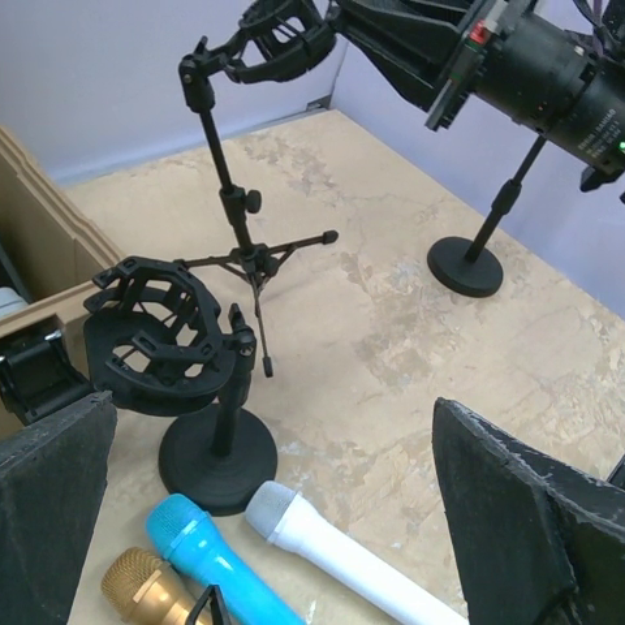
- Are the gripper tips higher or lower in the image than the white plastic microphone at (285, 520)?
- higher
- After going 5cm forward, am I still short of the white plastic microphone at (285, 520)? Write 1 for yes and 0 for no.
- 1
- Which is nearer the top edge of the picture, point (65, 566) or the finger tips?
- the finger tips
